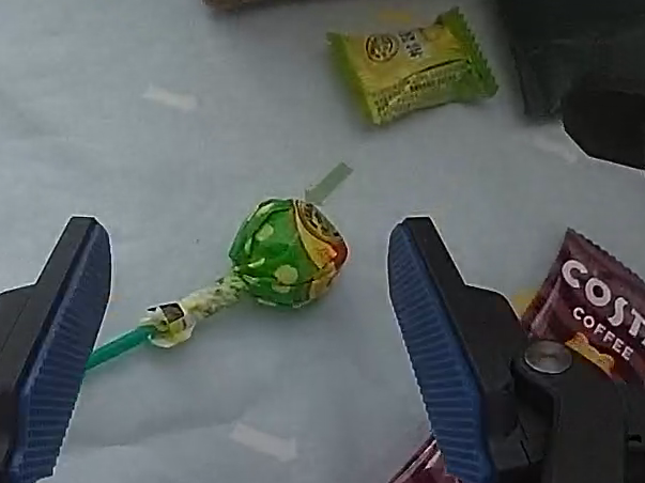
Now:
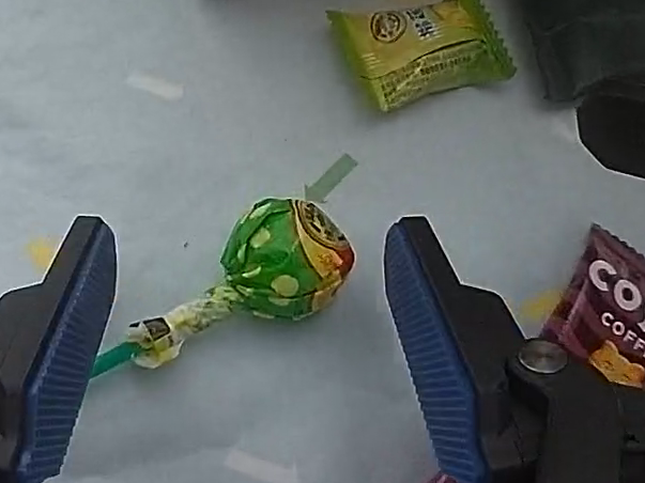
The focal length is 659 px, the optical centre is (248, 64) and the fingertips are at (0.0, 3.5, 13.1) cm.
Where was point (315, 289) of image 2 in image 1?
[312, 278]
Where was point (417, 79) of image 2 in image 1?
[407, 95]
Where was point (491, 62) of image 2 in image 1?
[475, 80]
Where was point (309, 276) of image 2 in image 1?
[307, 266]
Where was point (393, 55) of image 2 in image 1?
[385, 73]
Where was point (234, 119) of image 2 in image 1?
[241, 129]
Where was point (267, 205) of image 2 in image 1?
[270, 204]
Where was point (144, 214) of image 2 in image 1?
[158, 213]
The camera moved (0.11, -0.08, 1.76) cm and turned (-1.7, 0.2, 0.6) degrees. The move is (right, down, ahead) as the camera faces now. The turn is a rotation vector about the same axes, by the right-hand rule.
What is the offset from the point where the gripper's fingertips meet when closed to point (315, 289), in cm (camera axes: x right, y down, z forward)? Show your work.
Match in image 1: (312, 278)
Lens distortion: small
Without the rotation = (312, 278) rotated by (1.7, -0.2, -0.6) degrees = (311, 256)
Disparity in y = 256 - 289 = -33 px
Pixels from centre = 256 - 64 = 192 px
Depth = (focal length * move down - pixels from centre * move ahead) / disparity = (659 * (-0.08) - 192 * 1.76) / (-33) = (-52.72 - 337.92) / (-33) = -390.64 / (-33) = 11.8 cm
Right of the camera: about 1.2 cm
Down from the camera: about 4.2 cm
From the fingertips = (right, down, depth) - fingertips = (1.2, 4.2, 11.8) - (0.0, 3.5, 13.1) = (1.2, 0.7, -1.3) cm
Between the fingers? yes
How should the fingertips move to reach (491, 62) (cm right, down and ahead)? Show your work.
Match in image 1: (475, 80)
Lens distortion: small
Without the rotation = (475, 80) rotated by (1.7, -0.2, -0.6) degrees = (472, 58)
Disparity in x = 472 - 491 = -19 px
Pixels from centre = 472 - 248 = 224 px
Depth = (focal length * move right - pixels from centre * move ahead) / disparity = (659 * 0.11 - 224 * 1.76) / (-19) = (72.49 - 394.24) / (-19) = -321.75 / (-19) = 16.9 cm
Right of the camera: about 6.5 cm
Down from the camera: about 0.0 cm
From the fingertips = (right, down, depth) - fingertips = (6.5, 0.0, 16.9) - (0.0, 3.5, 13.1) = (6.5, -3.5, 3.8) cm
Between the fingers? no
